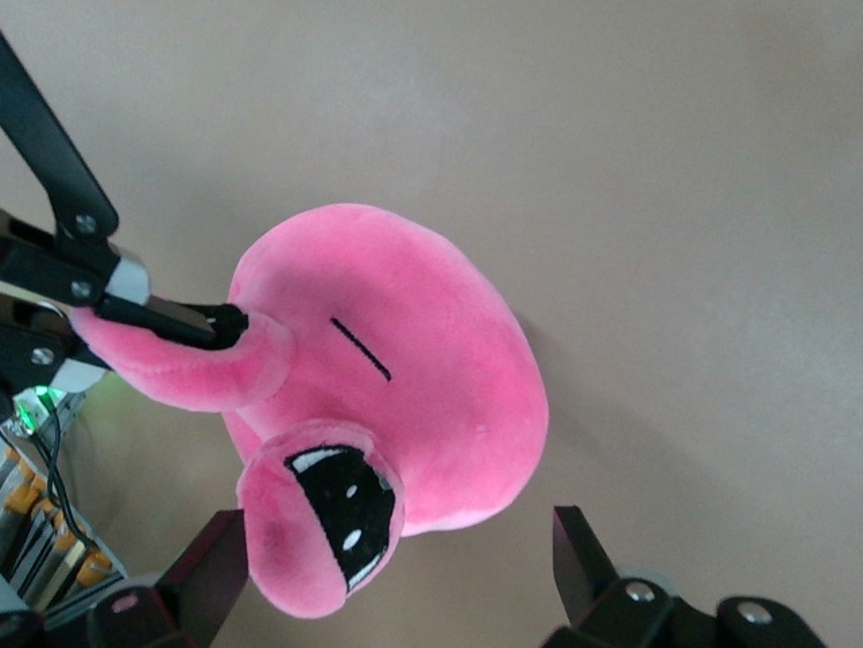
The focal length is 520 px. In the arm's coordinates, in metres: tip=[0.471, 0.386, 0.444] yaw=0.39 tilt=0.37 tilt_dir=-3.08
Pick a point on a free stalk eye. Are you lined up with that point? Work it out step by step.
Free stalk eye: pixel (331, 519)
Where the gripper would land: (459, 465)
Offset right in the image: about -0.030 m
Offset up in the image: about -0.007 m
Image right, in the arm's axes = (cos(yaw), sin(yaw)) = (cos(0.39), sin(0.39)) = (0.925, 0.380)
Image up, in the arm's axes = (-sin(yaw), cos(yaw)) = (-0.380, 0.925)
Move = offset right * image right + offset up * image up = -0.030 * (0.925, 0.380) + (-0.007) * (-0.380, 0.925) = (-0.025, -0.018) m
New position = tip + move = (0.471, 0.386) + (-0.025, -0.018) = (0.446, 0.368) m
Length of the move = sqrt((-0.025)^2 + (-0.018)^2) = 0.031 m
Lined up (within 0.02 m)? 0.031 >= 0.02, so no
